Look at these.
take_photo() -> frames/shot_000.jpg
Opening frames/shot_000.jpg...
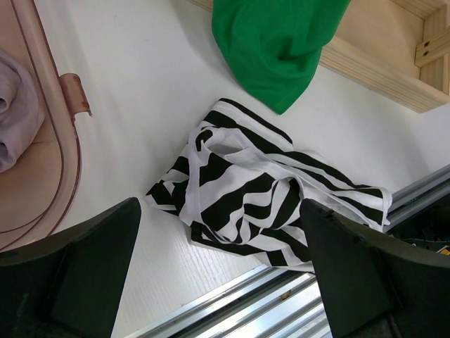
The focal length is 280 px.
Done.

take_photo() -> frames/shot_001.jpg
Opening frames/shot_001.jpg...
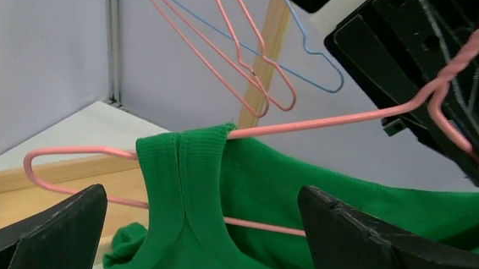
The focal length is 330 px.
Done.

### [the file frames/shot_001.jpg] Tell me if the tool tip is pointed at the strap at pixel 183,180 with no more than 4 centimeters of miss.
Yep

